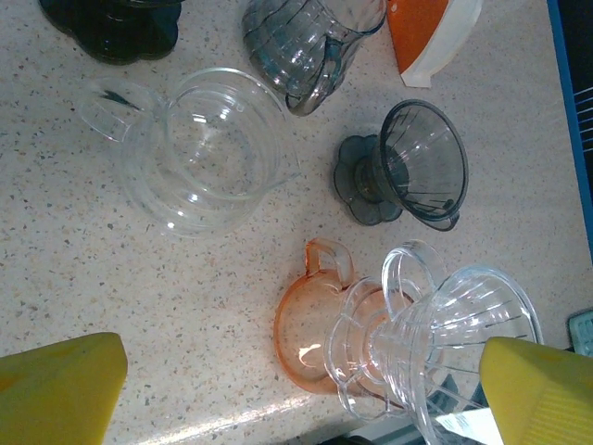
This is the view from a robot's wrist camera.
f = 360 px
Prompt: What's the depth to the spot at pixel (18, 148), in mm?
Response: It's roughly 232 millimetres from the lens.

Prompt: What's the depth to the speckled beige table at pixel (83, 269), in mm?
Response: It's roughly 241 millimetres from the lens.

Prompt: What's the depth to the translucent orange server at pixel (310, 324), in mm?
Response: It's roughly 320 millimetres from the lens.

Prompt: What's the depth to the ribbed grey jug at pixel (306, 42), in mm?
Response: It's roughly 279 millimetres from the lens.

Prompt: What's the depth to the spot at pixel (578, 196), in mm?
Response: It's roughly 613 millimetres from the lens.

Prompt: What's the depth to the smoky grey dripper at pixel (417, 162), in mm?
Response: It's roughly 353 millimetres from the lens.

